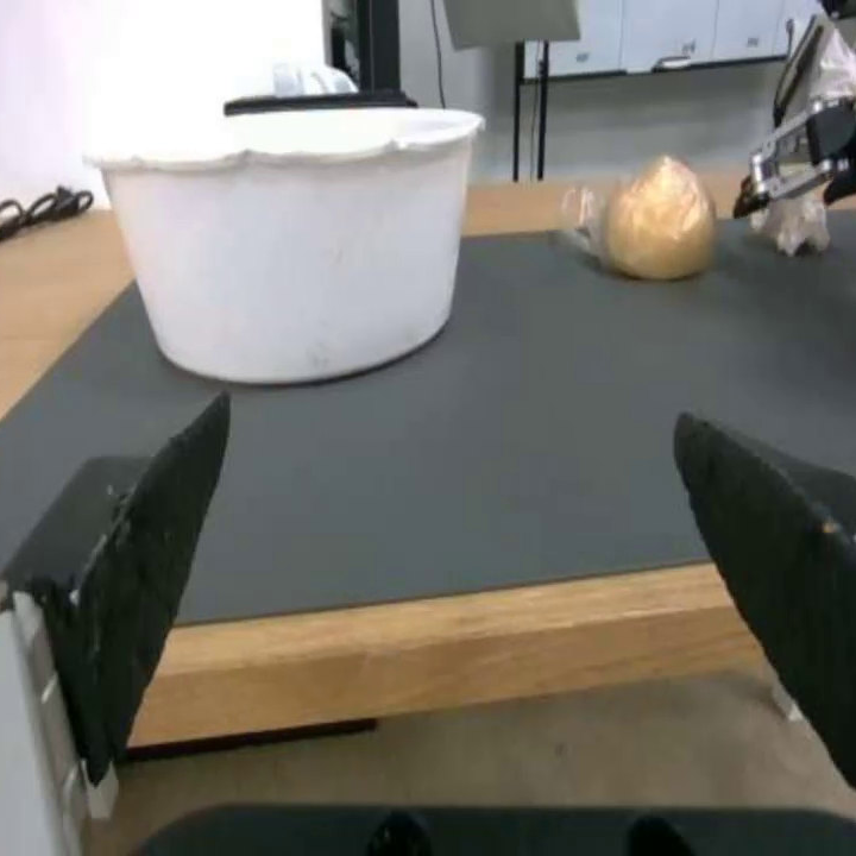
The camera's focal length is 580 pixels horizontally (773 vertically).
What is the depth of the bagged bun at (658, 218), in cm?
39.2
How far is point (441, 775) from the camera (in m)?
1.07
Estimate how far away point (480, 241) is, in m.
0.51
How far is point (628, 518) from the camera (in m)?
0.21
